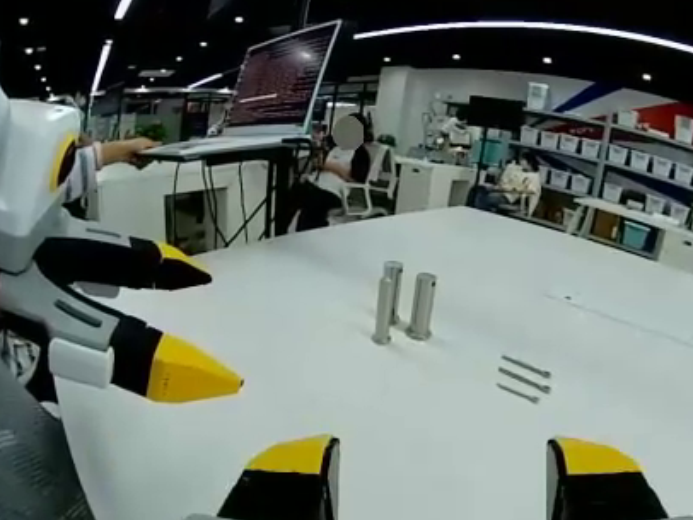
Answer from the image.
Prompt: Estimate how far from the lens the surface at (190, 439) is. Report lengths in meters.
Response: Close to 0.209 m.

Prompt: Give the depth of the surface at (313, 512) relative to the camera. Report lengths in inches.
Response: 2.7 in from the camera.

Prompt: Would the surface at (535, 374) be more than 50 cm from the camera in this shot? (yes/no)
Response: no

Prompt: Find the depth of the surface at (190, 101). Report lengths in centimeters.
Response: I'd say 480.6 cm.

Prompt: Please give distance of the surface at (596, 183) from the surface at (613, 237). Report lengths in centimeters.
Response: Straight line: 81.2 cm.

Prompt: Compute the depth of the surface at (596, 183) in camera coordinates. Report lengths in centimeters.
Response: Close to 384.4 cm.

